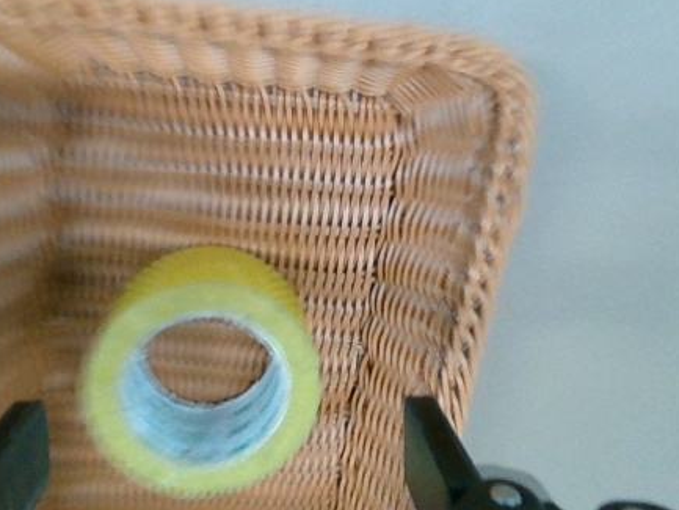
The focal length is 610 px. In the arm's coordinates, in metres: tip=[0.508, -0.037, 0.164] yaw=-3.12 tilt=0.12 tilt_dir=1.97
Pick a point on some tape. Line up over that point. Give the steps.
Tape: at (206, 278)
Going straight down, the gripper lands at: (228, 234)
Error right in the image ≈ -0.009 m
Error up in the image ≈ -0.006 m
Image right, in the arm's axes = (cos(yaw), sin(yaw)) = (cos(-3.12), sin(-3.12)) = (-1.000, -0.022)
Image up, in the arm's axes = (-sin(yaw), cos(yaw)) = (0.022, -1.000)
Move = error right * image right + error up * image up = -0.009 * (-1.000, -0.022) + (-0.006) * (0.022, -1.000) = (0.009, 0.006) m
Target = tip + move = (0.508, -0.037) + (0.009, 0.006) = (0.517, -0.031) m
Length of the move = sqrt(0.009^2 + 0.006^2) = 0.011 m
Lined up before the move (within 0.02 m)? 0.011 < 0.02, so yes
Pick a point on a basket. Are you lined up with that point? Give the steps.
Basket: at (231, 46)
Going straight down, the gripper lands at: (228, 234)
Error right in the image ≈ 0.004 m
Error up in the image ≈ 0.095 m
Image right, in the arm's axes = (cos(yaw), sin(yaw)) = (cos(-3.12), sin(-3.12)) = (-1.000, -0.022)
Image up, in the arm's axes = (-sin(yaw), cos(yaw)) = (0.022, -1.000)
Move = error right * image right + error up * image up = 0.004 * (-1.000, -0.022) + 0.095 * (0.022, -1.000) = (-0.002, -0.095) m
Target = tip + move = (0.508, -0.037) + (-0.002, -0.095) = (0.506, -0.132) m
Length of the move = sqrt((-0.002)^2 + (-0.095)^2) = 0.095 m
Lined up (within 0.02 m)? 0.095 >= 0.02, so no
